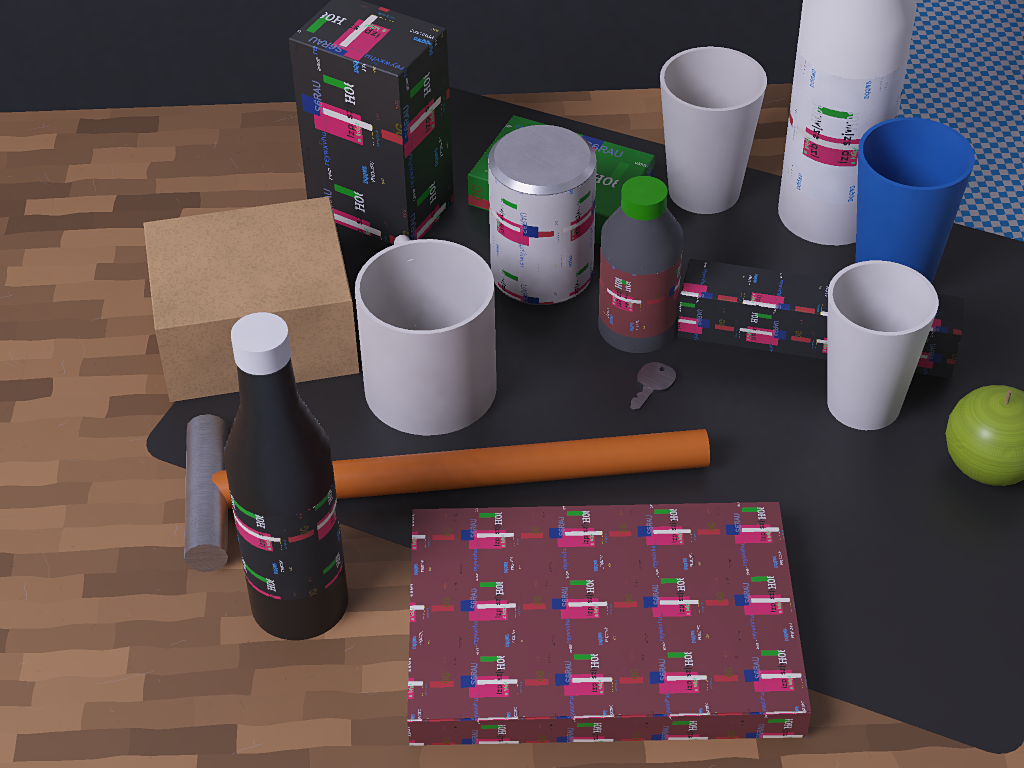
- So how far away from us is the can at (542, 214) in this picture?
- ~1.26 m
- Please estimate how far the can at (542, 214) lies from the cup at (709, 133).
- ~0.15 m
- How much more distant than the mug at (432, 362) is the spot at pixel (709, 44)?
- ~0.49 m
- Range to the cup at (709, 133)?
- ~1.33 m
